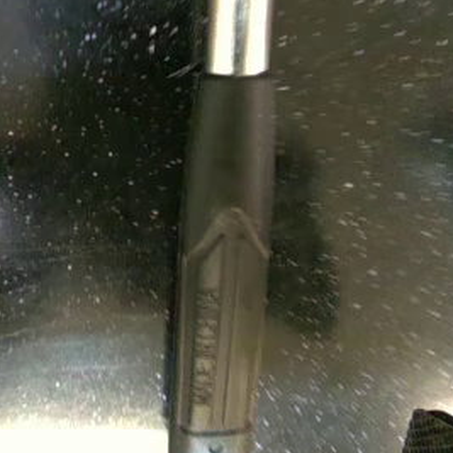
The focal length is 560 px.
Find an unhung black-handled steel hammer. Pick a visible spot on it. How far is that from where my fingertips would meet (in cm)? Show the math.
Where the fingertips would meet: pixel (148, 422), depth: about 9.9 cm
Unhung black-handled steel hammer: pixel (219, 280), depth: about 9.7 cm
Forward = object depth - fingertip depth = 9.7 - 9.9 = -0.2 cm
Right of the fingertips: about 1.2 cm
Down from the fingertips: about -2.5 cm
Total distance = sqrt(forward^2 + right^2 + down^2) = sqrt((-0.2)^2 + 1.2^2 + (-2.5)^2) = 2.8 cm
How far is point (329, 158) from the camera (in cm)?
10.0
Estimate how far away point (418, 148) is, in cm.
10.0
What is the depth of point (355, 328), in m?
0.112
